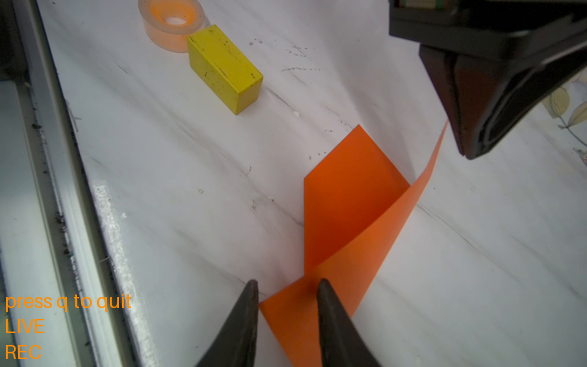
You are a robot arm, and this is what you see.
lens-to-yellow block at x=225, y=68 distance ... 16.3 cm
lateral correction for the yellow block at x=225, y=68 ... left
